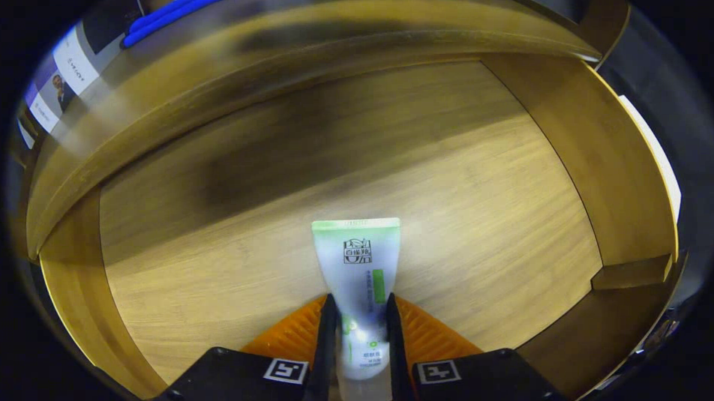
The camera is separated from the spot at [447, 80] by 190 mm.
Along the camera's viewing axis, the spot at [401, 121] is 176 mm out.
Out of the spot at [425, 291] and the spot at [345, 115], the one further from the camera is the spot at [345, 115].
